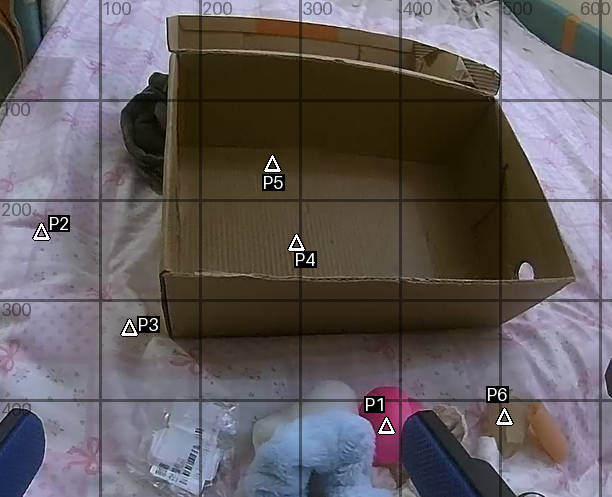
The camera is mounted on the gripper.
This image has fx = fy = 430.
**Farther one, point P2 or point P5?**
point P5

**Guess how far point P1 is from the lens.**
8.6 inches

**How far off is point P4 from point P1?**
6.5 inches

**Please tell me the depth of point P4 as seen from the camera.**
13.2 inches

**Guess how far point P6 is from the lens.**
10.3 inches

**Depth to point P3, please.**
10.1 inches

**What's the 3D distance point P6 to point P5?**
11.1 inches

